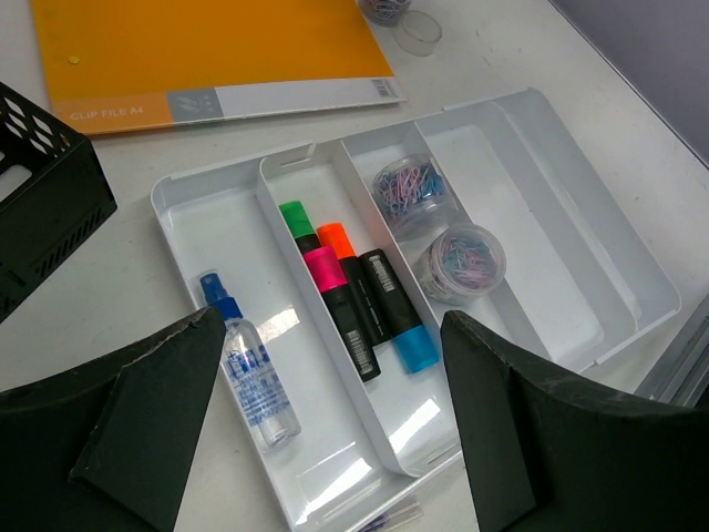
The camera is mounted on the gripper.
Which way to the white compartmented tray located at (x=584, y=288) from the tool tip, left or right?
right
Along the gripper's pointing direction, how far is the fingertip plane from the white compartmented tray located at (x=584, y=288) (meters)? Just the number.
0.175
